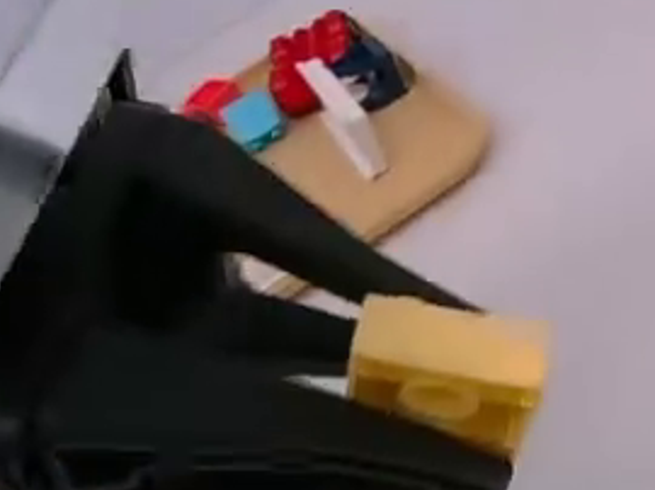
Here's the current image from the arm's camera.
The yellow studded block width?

~0.020m

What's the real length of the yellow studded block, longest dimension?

~0.032m

